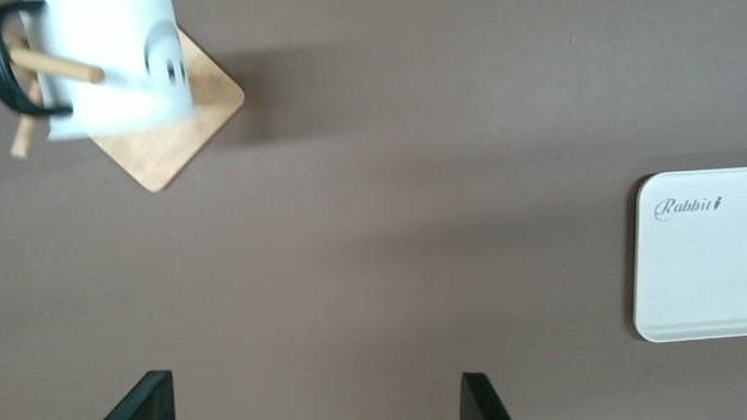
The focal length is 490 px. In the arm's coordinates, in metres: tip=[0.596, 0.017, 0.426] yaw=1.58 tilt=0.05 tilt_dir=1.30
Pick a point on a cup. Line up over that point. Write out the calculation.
Cup: at (108, 19)
Spot straight below the gripper: (323, 229)
Gap right in the picture ~ -0.117 m
Gap up in the picture ~ 0.162 m
Picture right, in the arm's axes = (cos(yaw), sin(yaw)) = (cos(1.58), sin(1.58)) = (-0.009, 1.000)
Picture up, in the arm's axes = (-sin(yaw), cos(yaw)) = (-1.000, -0.009)
Move = gap right * picture right + gap up * picture up = -0.117 * (-0.009, 1.000) + 0.162 * (-1.000, -0.009) = (-0.161, -0.118) m
Goal = tip + move = (0.596, 0.017) + (-0.161, -0.118) = (0.435, -0.101) m
Length of the move = sqrt((-0.161)**2 + (-0.118)**2) = 0.200 m
Already lined up (within 0.02 m)? 0.200 >= 0.02, so no
